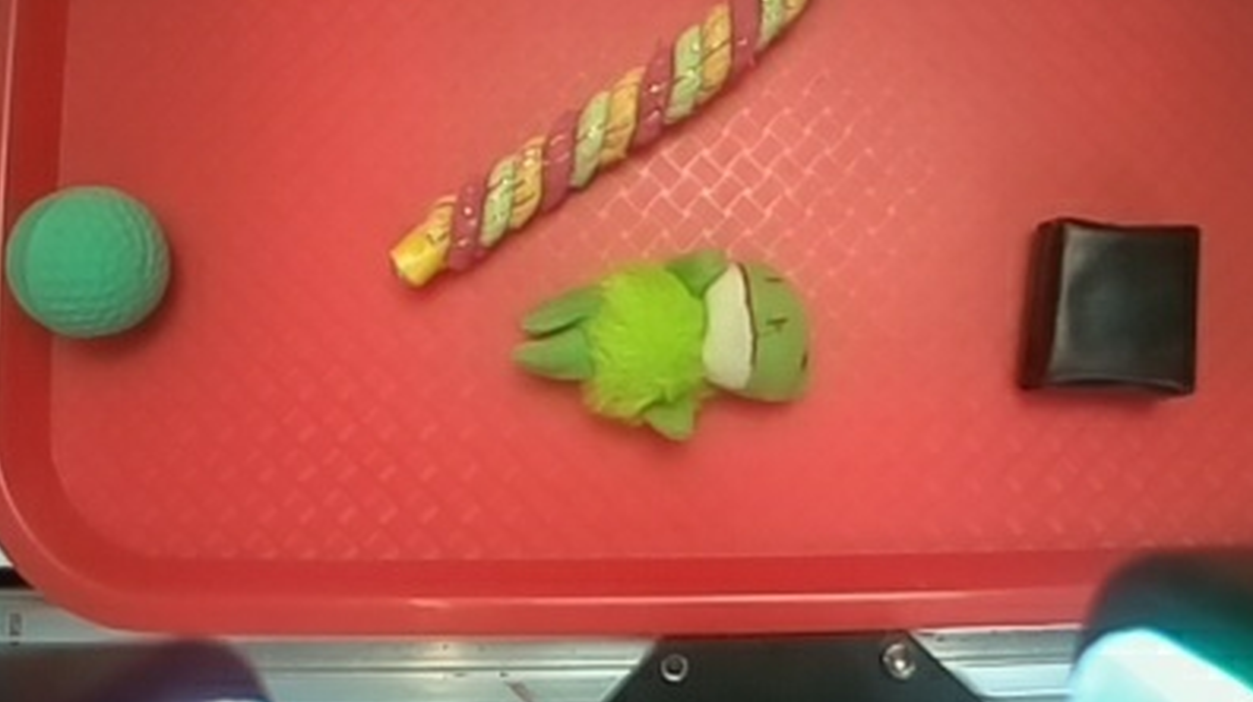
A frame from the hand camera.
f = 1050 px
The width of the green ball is 0.04 metres.
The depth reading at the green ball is 0.28 metres.
